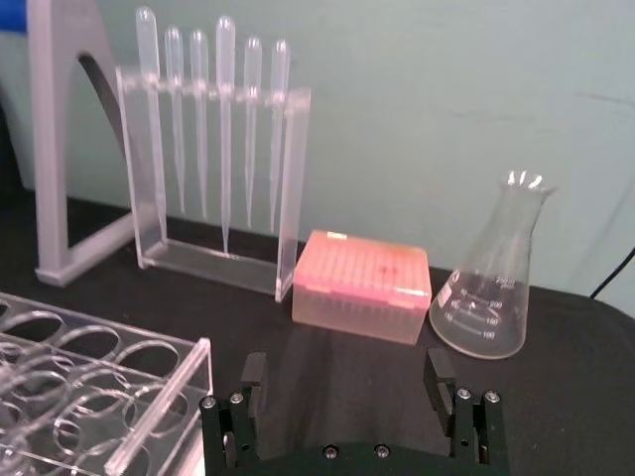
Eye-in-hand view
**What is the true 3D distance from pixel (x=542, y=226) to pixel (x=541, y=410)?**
Looks like 49.8 cm.

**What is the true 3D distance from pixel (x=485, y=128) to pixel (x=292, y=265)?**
Looks like 45.6 cm.

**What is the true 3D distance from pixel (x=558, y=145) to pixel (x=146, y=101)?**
Looks like 62.9 cm.

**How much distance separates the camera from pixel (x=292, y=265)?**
It's 39.8 cm away.

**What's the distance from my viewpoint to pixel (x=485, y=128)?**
Roughly 65.6 cm from the viewpoint.

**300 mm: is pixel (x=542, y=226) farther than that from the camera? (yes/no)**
Yes

